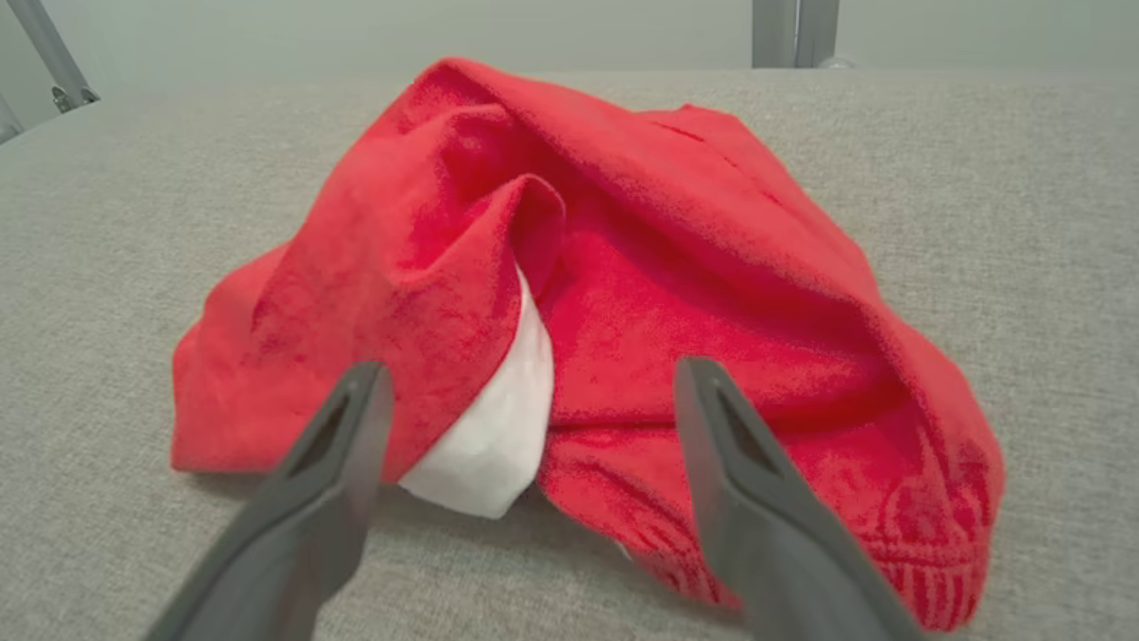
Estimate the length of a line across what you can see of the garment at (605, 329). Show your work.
Physical size ≈ 15.5 cm
Endpoints: (279, 247), (988, 426)
Size in pixels = √((988 - 279)² + (426 - 247)²) = 731 px
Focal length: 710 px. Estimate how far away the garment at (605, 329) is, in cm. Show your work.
Depth = focal length × physical size / size in pixels = 710 × 15.5 / 731 = 15.1 cm
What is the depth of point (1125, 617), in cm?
13.3
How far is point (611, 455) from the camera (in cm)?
14.4
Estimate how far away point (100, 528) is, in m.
0.206
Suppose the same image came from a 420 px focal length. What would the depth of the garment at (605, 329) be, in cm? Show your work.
Depth = focal length × physical size / size in pixels = 420 × 15.5 / 731 = 8.9 cm
